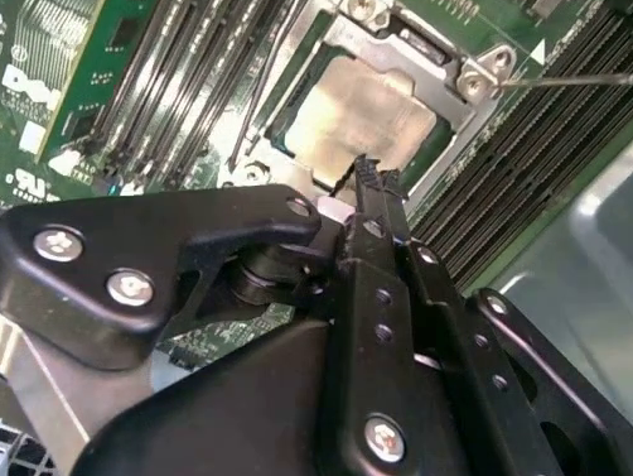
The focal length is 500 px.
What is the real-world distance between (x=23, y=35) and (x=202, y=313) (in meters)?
0.127

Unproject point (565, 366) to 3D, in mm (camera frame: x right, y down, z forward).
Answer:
(53, 28, 106)

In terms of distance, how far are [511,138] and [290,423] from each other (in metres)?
0.150

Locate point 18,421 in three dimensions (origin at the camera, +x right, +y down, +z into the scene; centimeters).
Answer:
(-4.5, 2.8, 7.8)

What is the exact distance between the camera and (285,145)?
17.8cm

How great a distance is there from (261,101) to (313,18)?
33 mm

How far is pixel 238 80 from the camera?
0.170 m

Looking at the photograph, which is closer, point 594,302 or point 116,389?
point 116,389

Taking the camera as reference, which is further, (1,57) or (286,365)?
(1,57)

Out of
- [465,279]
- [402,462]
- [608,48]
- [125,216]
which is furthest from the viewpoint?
[465,279]

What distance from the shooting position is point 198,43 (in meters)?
0.163

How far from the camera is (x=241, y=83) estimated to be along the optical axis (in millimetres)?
171

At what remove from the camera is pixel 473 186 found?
7.57 inches

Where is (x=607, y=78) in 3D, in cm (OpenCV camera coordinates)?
(10.0, -5.5, 16.6)

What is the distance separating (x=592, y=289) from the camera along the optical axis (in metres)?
0.173

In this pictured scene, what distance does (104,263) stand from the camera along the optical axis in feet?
0.235

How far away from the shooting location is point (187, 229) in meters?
0.088

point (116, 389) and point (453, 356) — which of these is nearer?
point (116, 389)

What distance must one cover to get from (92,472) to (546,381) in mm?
86

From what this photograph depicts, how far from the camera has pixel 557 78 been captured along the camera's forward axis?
0.169 meters

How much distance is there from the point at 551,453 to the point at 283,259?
0.061m

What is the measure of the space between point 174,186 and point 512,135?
127 millimetres

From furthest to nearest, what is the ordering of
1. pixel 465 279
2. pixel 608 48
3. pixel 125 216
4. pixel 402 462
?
pixel 465 279 → pixel 608 48 → pixel 125 216 → pixel 402 462
